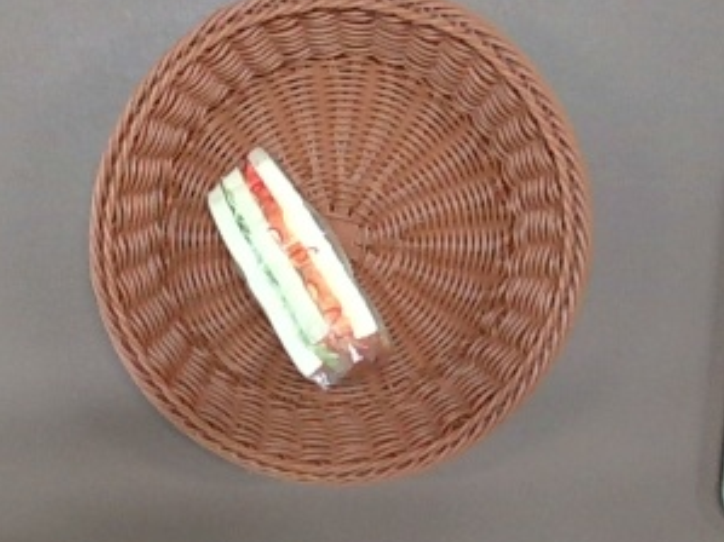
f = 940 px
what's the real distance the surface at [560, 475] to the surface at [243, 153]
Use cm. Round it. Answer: 30 cm.
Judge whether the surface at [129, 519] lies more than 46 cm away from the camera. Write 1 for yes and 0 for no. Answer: 1
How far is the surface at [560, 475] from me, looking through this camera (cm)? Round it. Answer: 64 cm.
